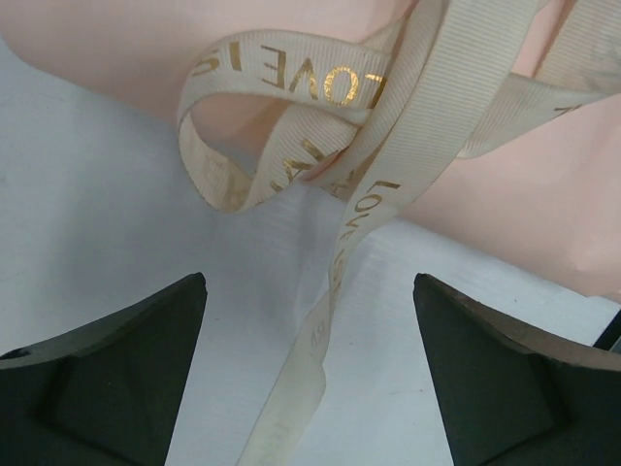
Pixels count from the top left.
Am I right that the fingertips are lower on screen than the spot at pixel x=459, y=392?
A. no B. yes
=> A.
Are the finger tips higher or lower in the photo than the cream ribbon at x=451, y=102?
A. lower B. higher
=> A.
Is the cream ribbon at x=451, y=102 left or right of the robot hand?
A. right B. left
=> A.
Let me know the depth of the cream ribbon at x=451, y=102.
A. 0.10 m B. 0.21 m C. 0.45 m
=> A.
